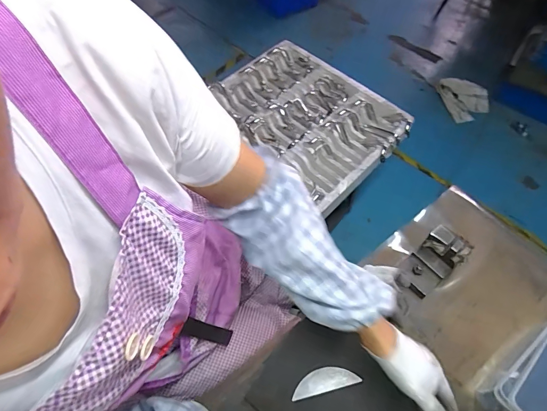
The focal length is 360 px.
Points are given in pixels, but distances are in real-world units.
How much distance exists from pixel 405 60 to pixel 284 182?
222.4 cm

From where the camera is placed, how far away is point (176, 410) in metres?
0.423

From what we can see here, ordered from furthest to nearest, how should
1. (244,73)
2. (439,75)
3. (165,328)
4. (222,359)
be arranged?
(439,75) > (244,73) > (222,359) > (165,328)

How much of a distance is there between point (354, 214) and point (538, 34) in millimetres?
1338

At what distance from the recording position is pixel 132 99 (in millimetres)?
236

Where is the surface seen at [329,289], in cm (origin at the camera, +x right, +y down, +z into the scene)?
(6.8, 10.2, 43.7)

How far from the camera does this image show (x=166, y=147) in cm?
27.3

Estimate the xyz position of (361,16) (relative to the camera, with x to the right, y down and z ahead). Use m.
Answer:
(0.608, -1.307, 2.483)

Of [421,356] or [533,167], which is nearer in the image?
[421,356]

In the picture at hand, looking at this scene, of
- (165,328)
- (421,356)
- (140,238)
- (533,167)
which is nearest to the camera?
(140,238)

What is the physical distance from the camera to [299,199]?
0.434 m

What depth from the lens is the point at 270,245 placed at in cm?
45.0

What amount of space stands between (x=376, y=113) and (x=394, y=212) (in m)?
0.601

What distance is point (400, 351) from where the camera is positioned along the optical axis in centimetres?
43.4

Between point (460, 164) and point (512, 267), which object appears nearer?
point (512, 267)

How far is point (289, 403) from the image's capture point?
1.686 feet

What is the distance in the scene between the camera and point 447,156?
1.938 m

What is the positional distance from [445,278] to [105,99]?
573 mm

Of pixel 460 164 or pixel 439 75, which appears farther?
pixel 439 75

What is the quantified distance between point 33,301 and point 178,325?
0.506ft

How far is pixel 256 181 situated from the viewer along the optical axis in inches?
16.17

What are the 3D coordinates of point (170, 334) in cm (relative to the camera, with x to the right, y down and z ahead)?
(-9.9, 12.4, 34.5)

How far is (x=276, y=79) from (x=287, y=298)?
2.630 ft
